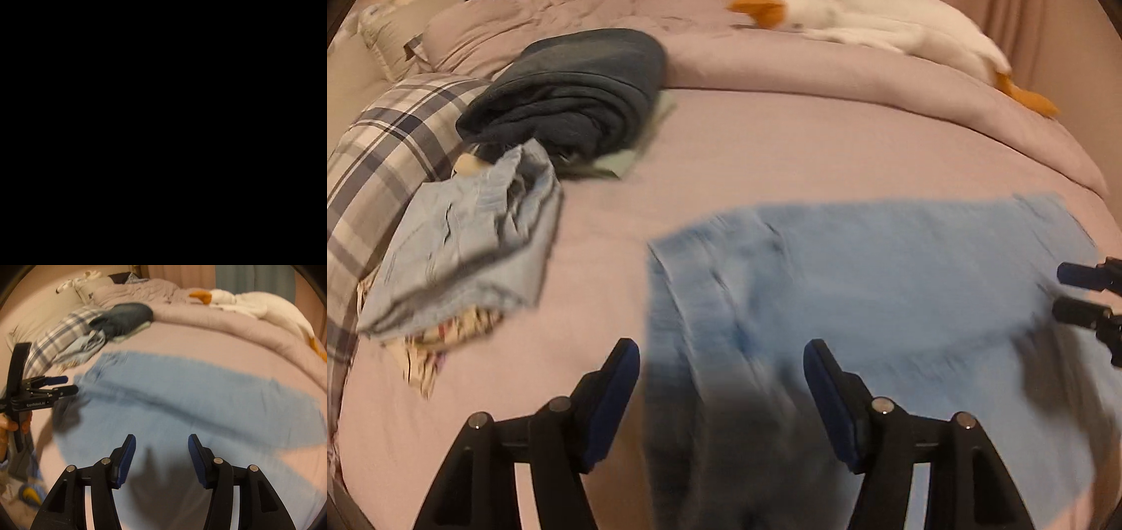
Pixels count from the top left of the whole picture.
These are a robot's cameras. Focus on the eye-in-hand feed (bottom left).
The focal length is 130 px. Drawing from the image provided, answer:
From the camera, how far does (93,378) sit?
28.3 centimetres

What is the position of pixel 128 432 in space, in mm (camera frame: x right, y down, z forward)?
(-57, 48, 188)

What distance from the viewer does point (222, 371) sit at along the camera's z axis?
0.254 m

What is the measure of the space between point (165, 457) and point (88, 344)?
0.424 meters

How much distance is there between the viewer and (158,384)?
250 millimetres

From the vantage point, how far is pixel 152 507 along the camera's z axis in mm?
116

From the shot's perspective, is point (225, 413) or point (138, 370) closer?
point (225, 413)

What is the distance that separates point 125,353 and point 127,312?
204 millimetres

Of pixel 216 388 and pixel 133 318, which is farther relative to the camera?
pixel 133 318

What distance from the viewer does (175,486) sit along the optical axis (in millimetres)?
132

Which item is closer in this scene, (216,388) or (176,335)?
(216,388)

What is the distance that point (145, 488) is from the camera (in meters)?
0.134

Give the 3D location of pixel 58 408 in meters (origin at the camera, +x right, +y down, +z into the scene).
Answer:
(-0.262, 0.015, 0.232)

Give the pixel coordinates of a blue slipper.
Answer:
[28,493]

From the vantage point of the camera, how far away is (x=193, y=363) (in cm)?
28.3

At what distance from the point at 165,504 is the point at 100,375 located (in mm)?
303

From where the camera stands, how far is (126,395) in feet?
0.770

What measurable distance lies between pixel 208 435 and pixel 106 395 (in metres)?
0.208
